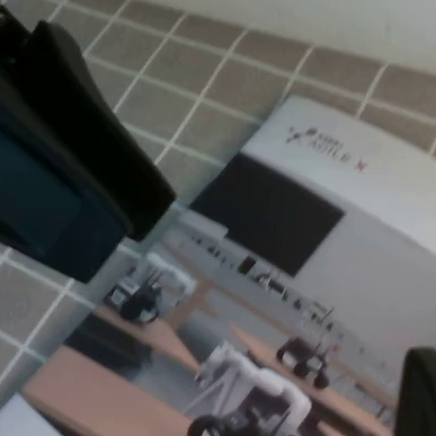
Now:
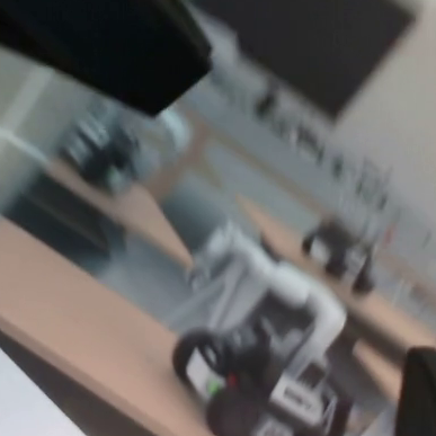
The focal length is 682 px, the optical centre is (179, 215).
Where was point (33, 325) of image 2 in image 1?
[87, 421]
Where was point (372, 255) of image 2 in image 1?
[325, 361]
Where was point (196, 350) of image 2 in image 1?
[205, 431]
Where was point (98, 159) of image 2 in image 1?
[131, 303]
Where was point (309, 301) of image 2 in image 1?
[284, 393]
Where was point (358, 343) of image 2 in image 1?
[321, 421]
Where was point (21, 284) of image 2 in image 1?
[78, 392]
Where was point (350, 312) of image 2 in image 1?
[314, 400]
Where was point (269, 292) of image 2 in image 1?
[255, 387]
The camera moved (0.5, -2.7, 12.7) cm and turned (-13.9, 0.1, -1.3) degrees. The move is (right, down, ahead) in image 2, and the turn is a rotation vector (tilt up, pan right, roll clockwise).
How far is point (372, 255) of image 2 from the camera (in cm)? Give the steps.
In image 1: (325, 361)
Lens distortion: small
Corrected for the turn = (325, 361) rotated by (13.9, -0.1, 1.3) degrees = (319, 197)
Shift in y = 197 - 255 = -58 px
Pixels from centre = 197 - 215 = -18 px
Depth = (focal length * move down - pixels from centre * move ahead) / shift = (682 * (-2.7) - (-18) * 12.7) / (-58) = (-1841.4 - (-228.6)) / (-58) = -1612.8 / (-58) = 27.8 cm
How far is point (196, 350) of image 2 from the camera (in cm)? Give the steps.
In image 1: (205, 431)
Lens distortion: small
Corrected for the turn = (205, 431) rotated by (13.9, -0.1, 1.3) degrees = (200, 259)
Shift in y = 259 - 350 = -91 px
Pixels from centre = 259 - 215 = 44 px
Depth = (focal length * move down - pixels from centre * move ahead) / shift = (682 * (-2.7) - 44 * 12.7) / (-91) = (-1841.4 - 558.8) / (-91) = -2400.2 / (-91) = 26.4 cm
